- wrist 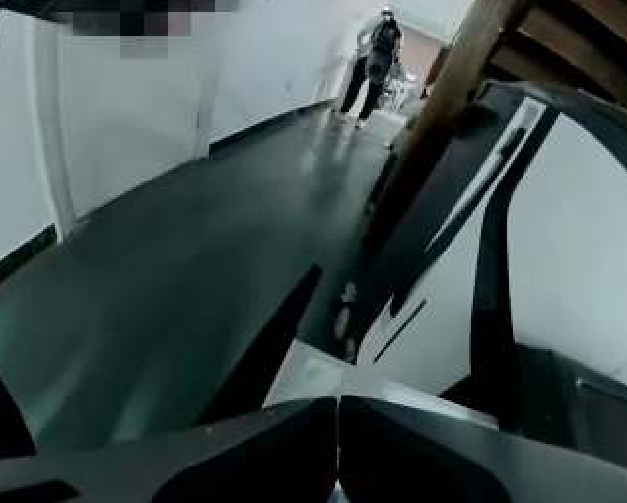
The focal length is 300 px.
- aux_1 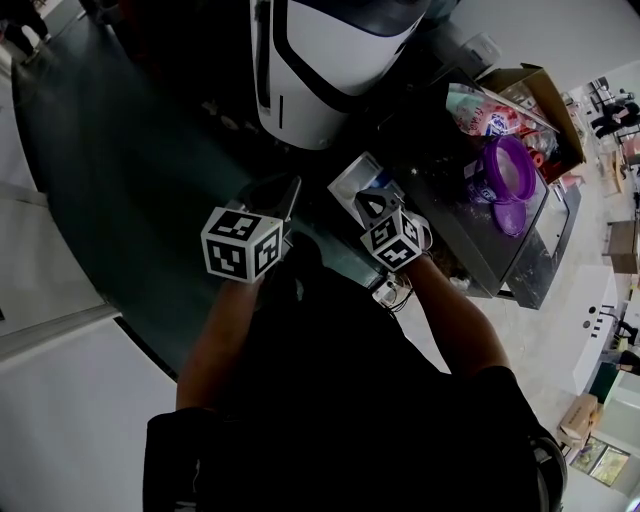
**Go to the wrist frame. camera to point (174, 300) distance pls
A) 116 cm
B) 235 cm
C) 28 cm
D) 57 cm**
A)

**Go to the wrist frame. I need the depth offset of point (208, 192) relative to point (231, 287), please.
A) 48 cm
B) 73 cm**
A)

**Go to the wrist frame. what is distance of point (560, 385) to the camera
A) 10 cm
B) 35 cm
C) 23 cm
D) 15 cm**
D)

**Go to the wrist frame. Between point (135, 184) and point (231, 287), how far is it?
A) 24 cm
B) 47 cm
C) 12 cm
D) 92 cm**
D)

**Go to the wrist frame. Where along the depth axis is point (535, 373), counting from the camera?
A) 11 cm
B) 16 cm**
B)

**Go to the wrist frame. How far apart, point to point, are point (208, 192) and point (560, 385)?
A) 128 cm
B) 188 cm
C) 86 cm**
B)

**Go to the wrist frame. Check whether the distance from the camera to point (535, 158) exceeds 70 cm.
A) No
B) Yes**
A)

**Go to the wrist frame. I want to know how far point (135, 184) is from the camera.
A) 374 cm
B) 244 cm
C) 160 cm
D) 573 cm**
C)

